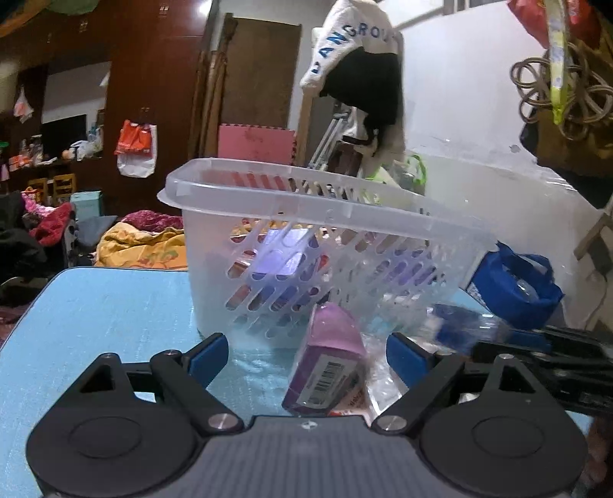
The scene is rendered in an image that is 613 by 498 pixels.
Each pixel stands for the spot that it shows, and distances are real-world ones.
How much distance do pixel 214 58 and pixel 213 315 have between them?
2.808 m

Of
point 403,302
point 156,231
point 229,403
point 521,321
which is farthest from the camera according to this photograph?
point 156,231

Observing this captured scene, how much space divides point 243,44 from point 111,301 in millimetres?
2939

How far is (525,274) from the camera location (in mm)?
608

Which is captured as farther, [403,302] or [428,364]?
[403,302]

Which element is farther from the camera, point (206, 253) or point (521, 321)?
point (521, 321)

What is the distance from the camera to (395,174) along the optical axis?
1101 mm

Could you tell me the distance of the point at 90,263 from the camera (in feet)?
2.775

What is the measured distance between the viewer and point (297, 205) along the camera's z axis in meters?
0.162

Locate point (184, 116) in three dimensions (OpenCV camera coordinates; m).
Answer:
(-0.960, -1.232, 1.859)

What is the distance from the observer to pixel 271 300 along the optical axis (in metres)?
0.208

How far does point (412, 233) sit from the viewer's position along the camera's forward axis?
18.6 centimetres

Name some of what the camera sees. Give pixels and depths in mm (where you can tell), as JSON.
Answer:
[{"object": "white wall", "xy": [453, 83], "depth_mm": 810}, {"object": "blue bag", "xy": [517, 291], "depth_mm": 539}, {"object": "barcode", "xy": [330, 368], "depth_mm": 151}, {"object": "light blue table", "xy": [96, 307], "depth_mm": 220}, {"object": "clear slotted plastic basket", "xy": [307, 199]}]

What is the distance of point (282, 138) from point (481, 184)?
2209 millimetres

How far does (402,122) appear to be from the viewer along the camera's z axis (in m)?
1.161

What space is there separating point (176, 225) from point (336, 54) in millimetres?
976

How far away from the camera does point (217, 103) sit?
7.200 ft

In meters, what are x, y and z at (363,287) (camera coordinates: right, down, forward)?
(0.044, 0.012, 0.220)
